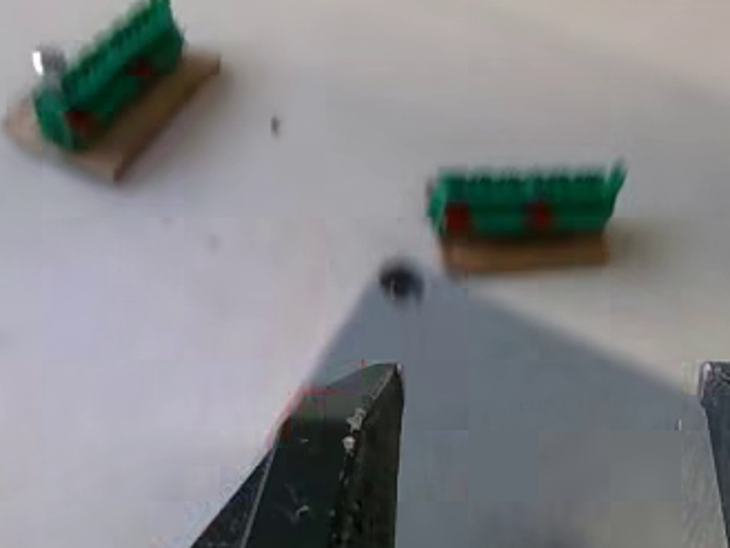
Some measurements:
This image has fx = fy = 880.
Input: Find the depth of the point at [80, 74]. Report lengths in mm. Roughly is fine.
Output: 211
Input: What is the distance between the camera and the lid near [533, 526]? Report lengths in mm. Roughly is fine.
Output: 132
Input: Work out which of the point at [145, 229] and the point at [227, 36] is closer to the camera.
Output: point at [145, 229]
